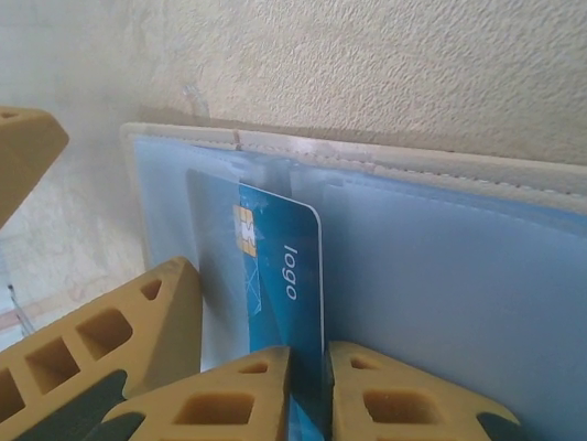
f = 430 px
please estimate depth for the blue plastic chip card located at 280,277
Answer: About 9.6 centimeters.
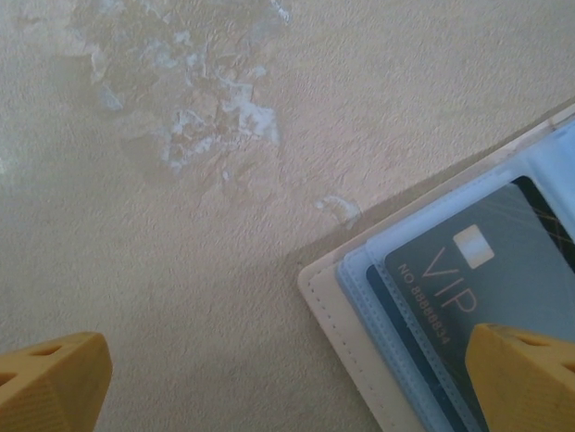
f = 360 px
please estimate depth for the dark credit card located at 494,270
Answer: About 10.6 centimeters.
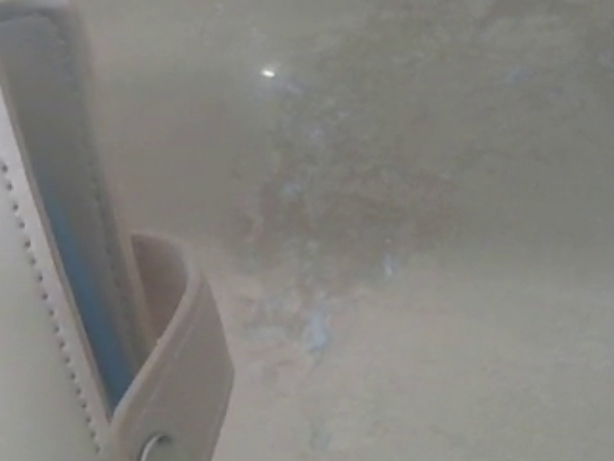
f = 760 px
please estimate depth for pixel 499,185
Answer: About 33.0 centimeters.
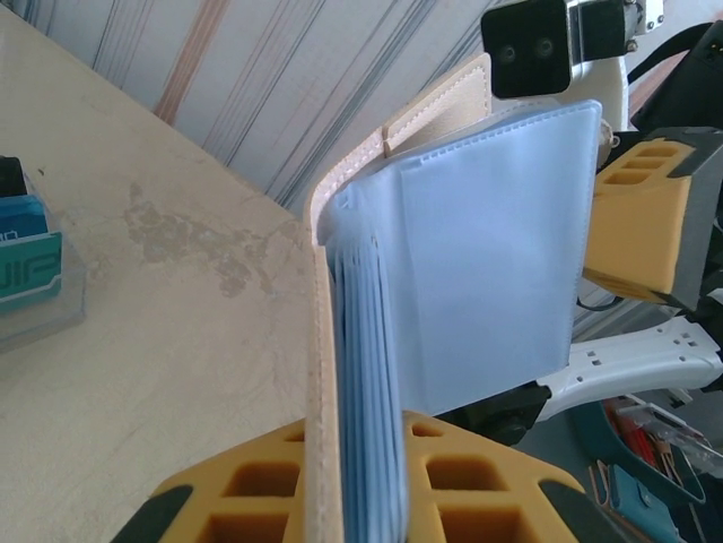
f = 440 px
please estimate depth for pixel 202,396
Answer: About 37.4 centimeters.
